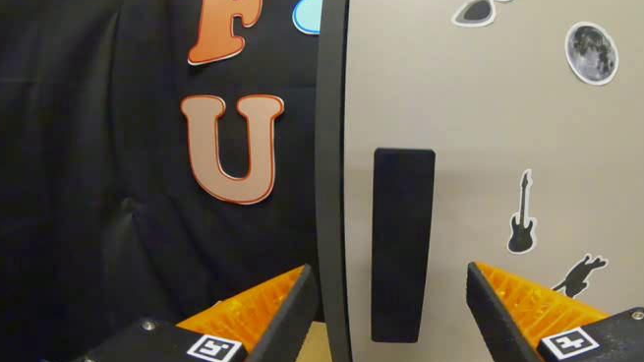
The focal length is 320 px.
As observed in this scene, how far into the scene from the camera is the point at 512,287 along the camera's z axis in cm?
11.1

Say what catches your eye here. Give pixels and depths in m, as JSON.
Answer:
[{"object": "shoe cabinet door", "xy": [541, 162], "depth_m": 0.168}]

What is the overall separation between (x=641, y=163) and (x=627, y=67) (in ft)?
0.28

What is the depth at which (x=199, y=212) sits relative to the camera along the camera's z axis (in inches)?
30.90

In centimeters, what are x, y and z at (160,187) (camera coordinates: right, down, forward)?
(-44.9, 3.6, 81.7)

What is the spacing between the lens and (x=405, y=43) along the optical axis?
0.17m

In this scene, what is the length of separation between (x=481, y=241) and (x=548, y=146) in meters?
0.08

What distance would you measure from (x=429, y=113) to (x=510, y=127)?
5.2cm

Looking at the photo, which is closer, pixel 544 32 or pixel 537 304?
pixel 537 304

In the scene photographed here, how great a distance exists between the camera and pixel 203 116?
735 mm

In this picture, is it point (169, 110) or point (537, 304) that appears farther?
point (169, 110)

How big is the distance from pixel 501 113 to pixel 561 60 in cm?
6.2

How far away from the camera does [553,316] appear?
0.08 metres

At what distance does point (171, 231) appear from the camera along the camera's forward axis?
817 millimetres

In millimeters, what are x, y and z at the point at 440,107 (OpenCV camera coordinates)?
(69, -49, 174)

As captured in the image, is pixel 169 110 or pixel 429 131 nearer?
pixel 429 131

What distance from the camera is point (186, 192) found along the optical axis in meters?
0.80

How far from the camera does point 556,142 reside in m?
0.16
